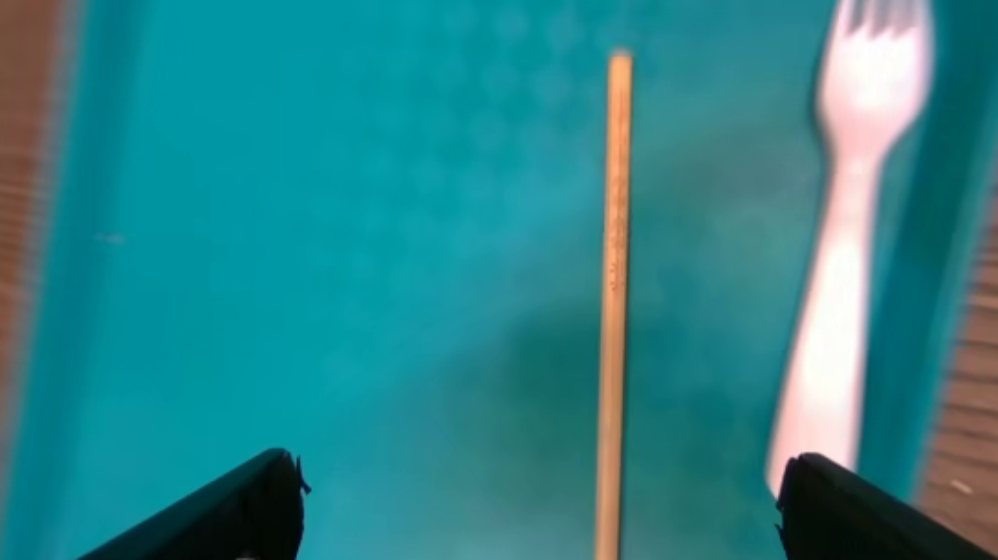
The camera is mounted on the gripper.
In a copy of this image mirrored left-to-right, is the white plastic fork near (878, 59) to the left or right of the thin wooden stick near (608, 491)?
Left.

Suppose a straight sweep across the picture passes the white plastic fork near (878, 59) and then the thin wooden stick near (608, 491). Does it end on the right or left side?
Left.

Which has less clearance from the photo's top edge, the white plastic fork near (878, 59) or the thin wooden stick near (608, 491)?
The white plastic fork.

